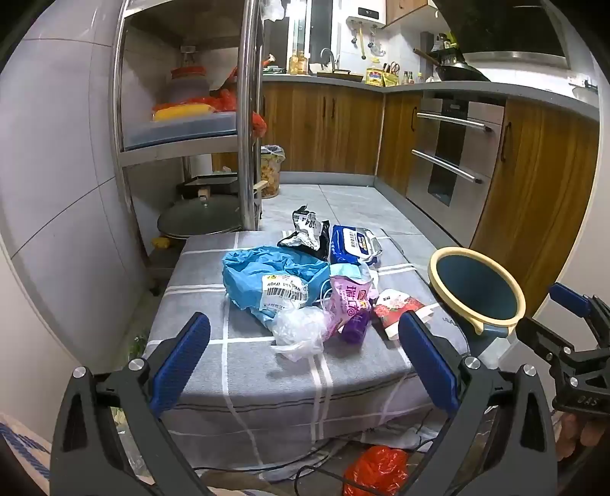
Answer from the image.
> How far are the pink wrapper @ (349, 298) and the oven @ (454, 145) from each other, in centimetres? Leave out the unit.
93.9
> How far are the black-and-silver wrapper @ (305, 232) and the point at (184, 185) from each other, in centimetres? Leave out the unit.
74.4
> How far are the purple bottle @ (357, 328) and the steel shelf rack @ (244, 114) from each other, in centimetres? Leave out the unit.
46.3
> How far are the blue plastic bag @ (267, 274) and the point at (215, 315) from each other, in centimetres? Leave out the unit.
11.0
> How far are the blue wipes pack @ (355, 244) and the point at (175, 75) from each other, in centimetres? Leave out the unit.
85.1
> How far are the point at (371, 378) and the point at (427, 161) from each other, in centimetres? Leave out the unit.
111.2
